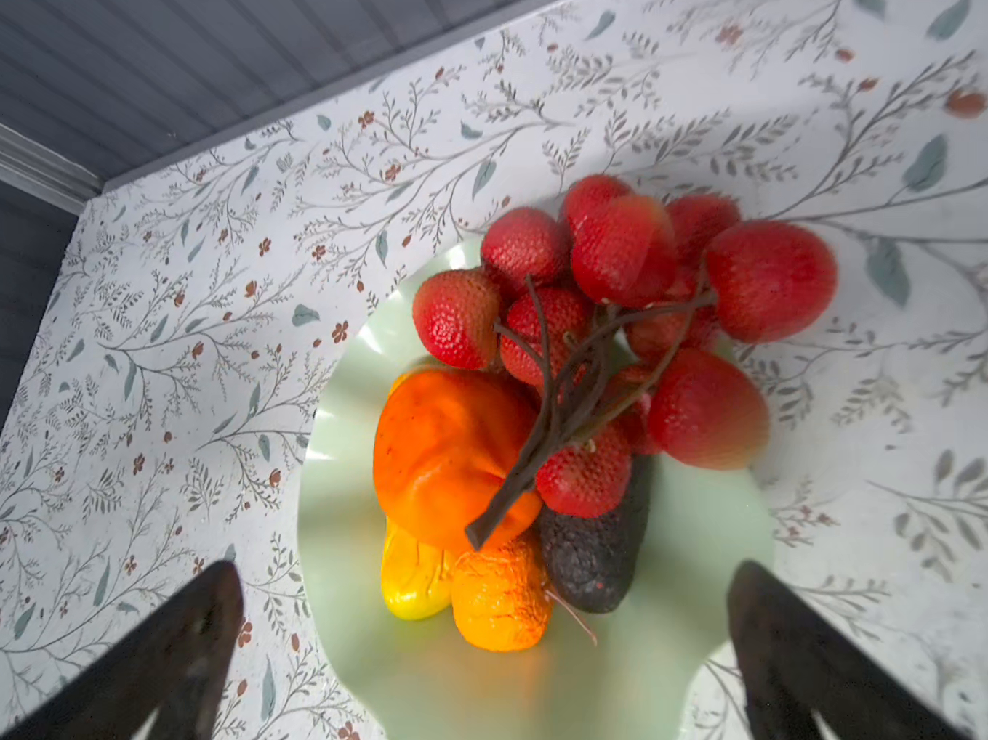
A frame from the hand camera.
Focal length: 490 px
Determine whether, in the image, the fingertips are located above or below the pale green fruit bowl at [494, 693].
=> Above
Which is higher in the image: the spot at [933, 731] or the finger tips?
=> The finger tips
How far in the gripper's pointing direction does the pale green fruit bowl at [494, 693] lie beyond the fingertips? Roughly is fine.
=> Approx. 6 cm
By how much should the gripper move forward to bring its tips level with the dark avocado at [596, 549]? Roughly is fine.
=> Approx. 8 cm
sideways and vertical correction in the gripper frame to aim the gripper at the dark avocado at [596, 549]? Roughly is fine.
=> Right by 5 cm, down by 9 cm
